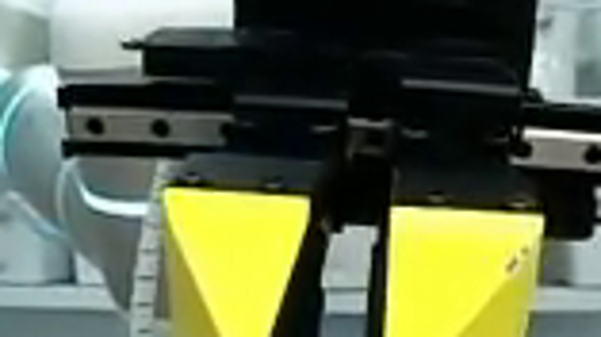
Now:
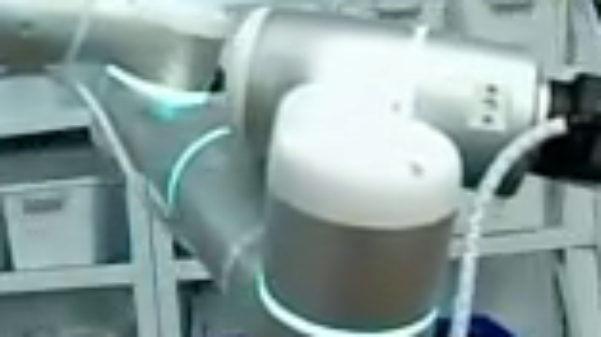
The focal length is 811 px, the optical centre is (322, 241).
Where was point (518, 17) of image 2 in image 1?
out of view
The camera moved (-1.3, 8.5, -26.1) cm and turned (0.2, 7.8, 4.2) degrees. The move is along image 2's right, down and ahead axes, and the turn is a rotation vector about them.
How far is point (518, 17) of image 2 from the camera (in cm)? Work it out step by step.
In image 1: out of view, so can't triangulate
Estimated depth ≈ 205.3 cm
